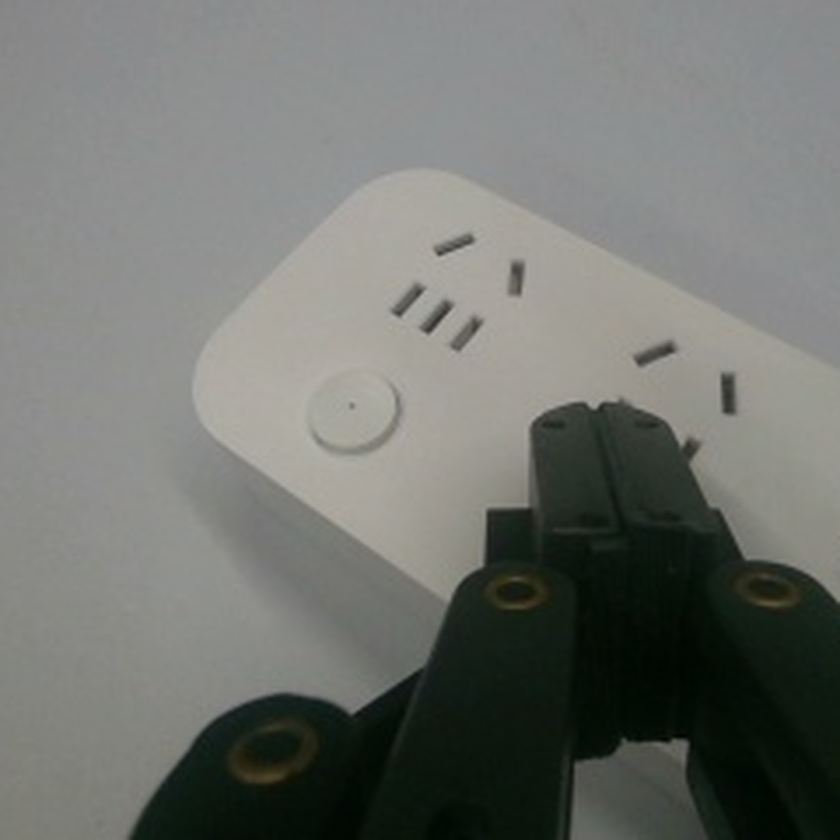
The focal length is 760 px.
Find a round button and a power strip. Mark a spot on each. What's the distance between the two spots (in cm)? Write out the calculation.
Round button: at (355, 414), depth ≈ 12.2 cm
Power strip: at (505, 351), depth ≈ 12.8 cm
Difference across the image ≈ 2.6 cm
Depth difference = 12.8 - 12.2 = 0.6 cm
Total distance = √(difference across the image² + depth difference²) = √(2.6² + 0.6²) = 2.7 cm
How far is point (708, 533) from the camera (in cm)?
7.4
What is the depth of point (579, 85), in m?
0.200
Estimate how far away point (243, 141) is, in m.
0.194
